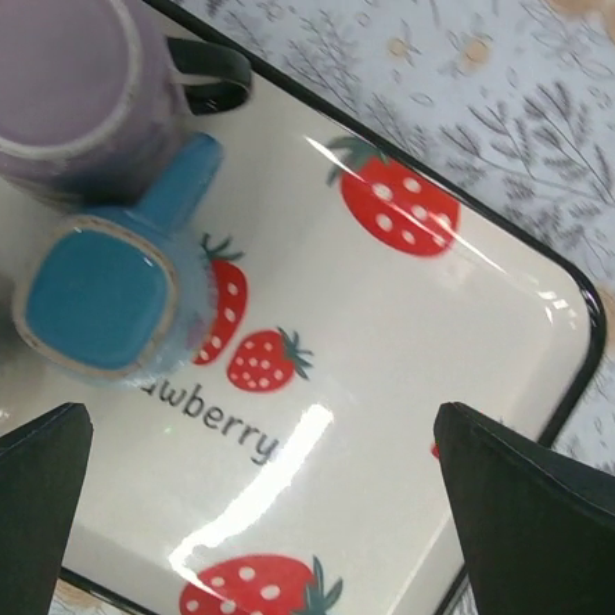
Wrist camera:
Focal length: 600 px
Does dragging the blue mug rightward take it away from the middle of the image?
no
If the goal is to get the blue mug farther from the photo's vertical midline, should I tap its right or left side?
right
